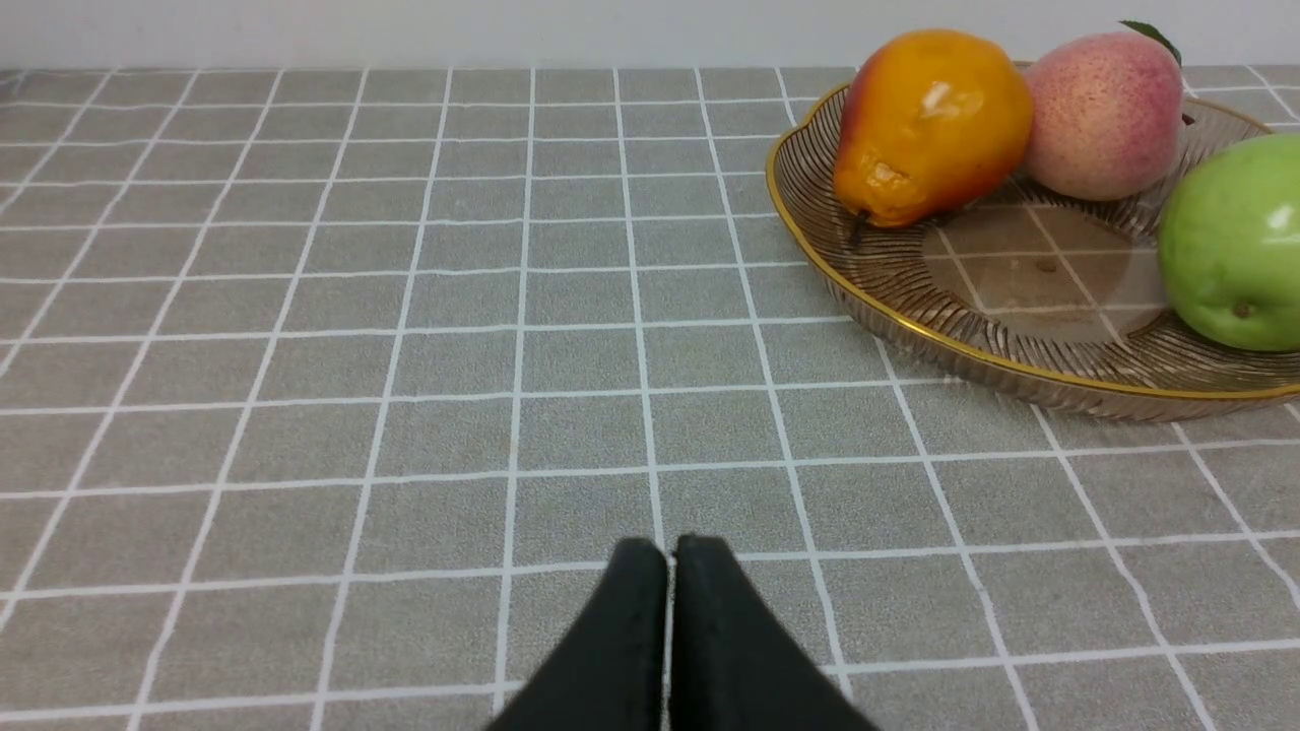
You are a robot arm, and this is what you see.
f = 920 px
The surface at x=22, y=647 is zero centimetres above the table.
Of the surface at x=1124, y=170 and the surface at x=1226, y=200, the surface at x=1226, y=200 is higher.
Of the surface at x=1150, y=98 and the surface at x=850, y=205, the surface at x=850, y=205 is lower.
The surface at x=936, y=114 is six centimetres above the table.
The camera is twenty-three centimetres above the table.
